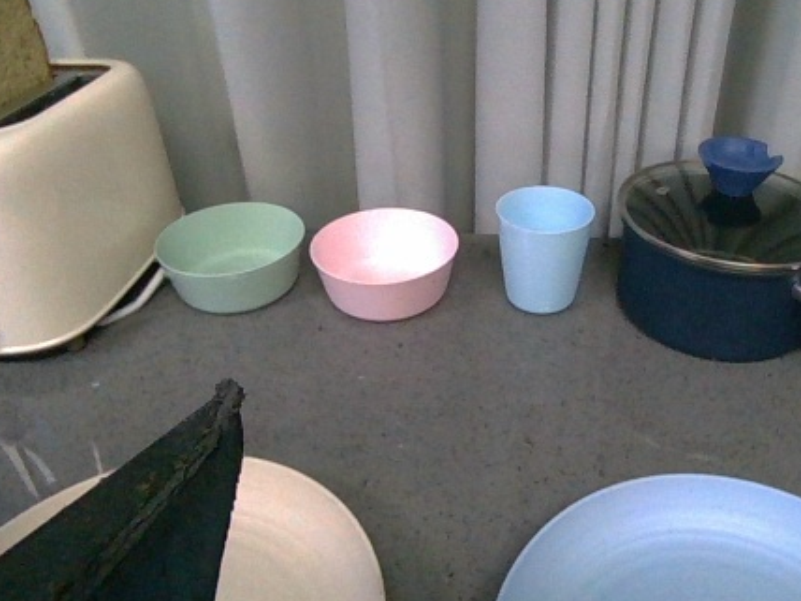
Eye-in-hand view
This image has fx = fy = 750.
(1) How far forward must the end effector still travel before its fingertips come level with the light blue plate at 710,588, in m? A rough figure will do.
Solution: 0.16m
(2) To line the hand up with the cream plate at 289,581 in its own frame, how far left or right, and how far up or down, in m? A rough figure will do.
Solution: Left 0.11m / down 0.26m
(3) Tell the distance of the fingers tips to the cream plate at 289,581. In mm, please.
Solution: 320mm
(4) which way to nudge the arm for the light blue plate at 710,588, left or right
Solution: Right
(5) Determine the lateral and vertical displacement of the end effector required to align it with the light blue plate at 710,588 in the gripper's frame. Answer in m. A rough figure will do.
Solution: Right 0.11m / down 0.27m
